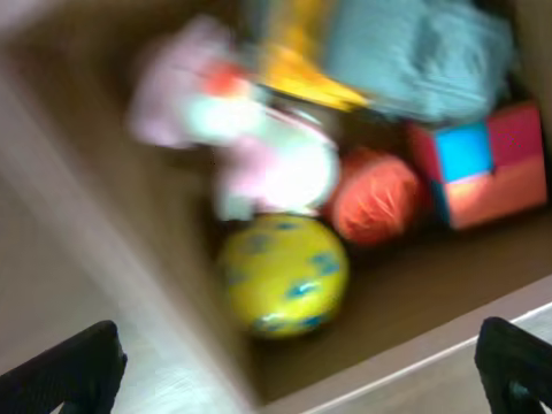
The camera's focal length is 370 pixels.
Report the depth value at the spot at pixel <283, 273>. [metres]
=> Close to 0.182 metres.
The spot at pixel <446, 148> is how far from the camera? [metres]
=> Approximately 0.175 metres.
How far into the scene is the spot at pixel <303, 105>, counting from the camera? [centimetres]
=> About 20.7 centimetres.
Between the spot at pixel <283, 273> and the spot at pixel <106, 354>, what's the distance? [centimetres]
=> approx 10.1 centimetres
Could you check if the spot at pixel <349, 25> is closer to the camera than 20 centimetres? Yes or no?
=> yes
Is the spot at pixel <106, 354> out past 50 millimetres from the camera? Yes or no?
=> yes
